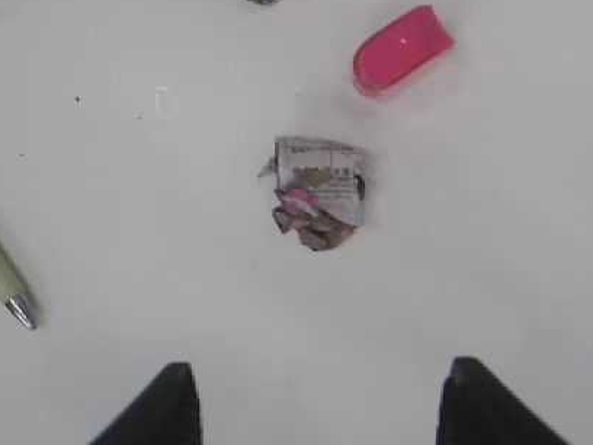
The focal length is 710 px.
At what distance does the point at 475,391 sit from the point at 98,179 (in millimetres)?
245

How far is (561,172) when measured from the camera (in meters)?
0.28

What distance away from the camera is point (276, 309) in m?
0.31

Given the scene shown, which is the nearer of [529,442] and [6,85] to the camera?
[529,442]

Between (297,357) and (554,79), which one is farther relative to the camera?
(297,357)

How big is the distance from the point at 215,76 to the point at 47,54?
75 mm

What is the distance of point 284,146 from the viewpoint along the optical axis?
27.9 cm

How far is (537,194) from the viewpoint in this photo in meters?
0.28

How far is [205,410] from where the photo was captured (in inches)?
12.45

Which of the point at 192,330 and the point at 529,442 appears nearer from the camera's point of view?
the point at 529,442

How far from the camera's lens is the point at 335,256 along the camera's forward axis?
11.84 inches

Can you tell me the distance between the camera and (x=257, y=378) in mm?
311

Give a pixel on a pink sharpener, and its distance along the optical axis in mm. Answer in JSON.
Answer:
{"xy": [400, 50], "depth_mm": 256}

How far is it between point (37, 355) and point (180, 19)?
0.533 ft

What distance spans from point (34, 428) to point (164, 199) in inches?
4.84

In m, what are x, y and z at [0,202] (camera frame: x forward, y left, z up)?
(0.324, 0.131, 0.009)

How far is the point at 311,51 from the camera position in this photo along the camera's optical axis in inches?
11.63

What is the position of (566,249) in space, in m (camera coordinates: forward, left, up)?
(0.285, -0.109, -0.011)
